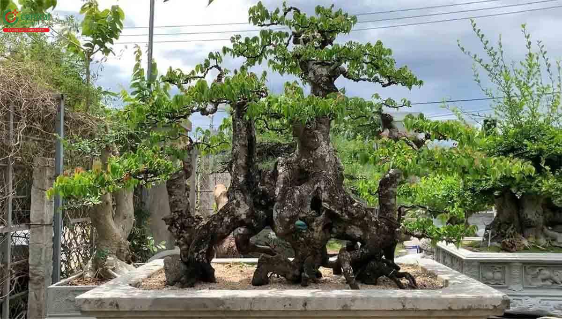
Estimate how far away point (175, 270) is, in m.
2.02
